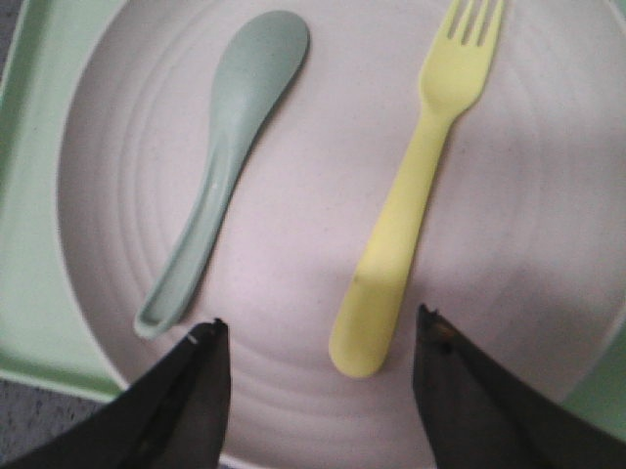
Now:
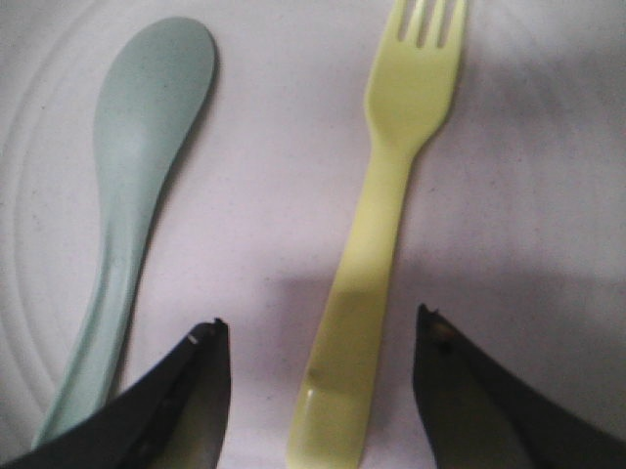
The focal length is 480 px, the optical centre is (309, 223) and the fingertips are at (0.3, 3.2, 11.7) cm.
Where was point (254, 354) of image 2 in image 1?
[311, 266]
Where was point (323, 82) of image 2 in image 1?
[387, 65]
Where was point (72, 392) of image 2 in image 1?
[169, 281]
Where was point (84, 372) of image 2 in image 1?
[180, 267]
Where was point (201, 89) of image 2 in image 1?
[296, 62]
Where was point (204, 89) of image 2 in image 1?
[297, 64]
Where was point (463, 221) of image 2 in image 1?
[484, 179]
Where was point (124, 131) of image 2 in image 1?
[236, 85]
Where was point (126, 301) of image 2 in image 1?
[218, 216]
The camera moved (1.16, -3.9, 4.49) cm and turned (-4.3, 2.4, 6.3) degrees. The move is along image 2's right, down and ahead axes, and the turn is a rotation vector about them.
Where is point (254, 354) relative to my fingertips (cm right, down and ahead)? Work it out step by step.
In image 1: (311, 266)
Lens distortion: small
Corrected for the turn = (311, 266) rotated by (4.3, -2.4, -6.3) degrees = (294, 231)
Shift in y = 231 - 354 = -123 px
Pixels from centre = 231 - 223 = 8 px
Depth = (focal length × move down - pixels from centre × move ahead) / shift = (480 × (-3.9) - 8 × 4.49) / (-123) = (-1872 - 35.92) / (-123) = -1907.92 / (-123) = 15.5 cm
Right of the camera = (x - centre x) × depth / focal length = (254 - 309) × 15.5 / 480 = -1.8 cm
Down from the camera = (y - centre y) × depth / focal length = (354 - 223) × 15.5 / 480 = 4.2 cm
Offset = (right, down, depth) - fingertips = (-1.8, 4.2, 15.5) - (0.3, 3.2, 11.7) = (-2.1, 1.0, 3.8) cm
Between the fingers? no
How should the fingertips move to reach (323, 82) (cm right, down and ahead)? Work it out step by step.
In image 1: (387, 65)
Lens distortion: small
Corrected for the turn = (387, 65) rotated by (4.3, -2.4, -6.3) degrees = (348, 18)
Shift in y = 18 - 82 = -64 px
Pixels from centre = 18 - 223 = -205 px
Depth = (focal length × move down - pixels from centre × move ahead) / shift = (480 × (-3.9) - (-205) × 4.49) / (-64) = (-1872 - (-920.45)) / (-64) = -951.55 / (-64) = 14.9 cm
Right of the camera = (x - centre x) × depth / focal length = (323 - 309) × 14.9 / 480 = 0.4 cm
Down from the camera = (y - centre y) × depth / focal length = (82 - 223) × 14.9 / 480 = -4.4 cm
Offset = (right, down, depth) - fingertips = (0.4, -4.4, 14.9) - (0.3, 3.2, 11.7) = (0.1, -7.6, 3.2) cm
Between the fingers? no
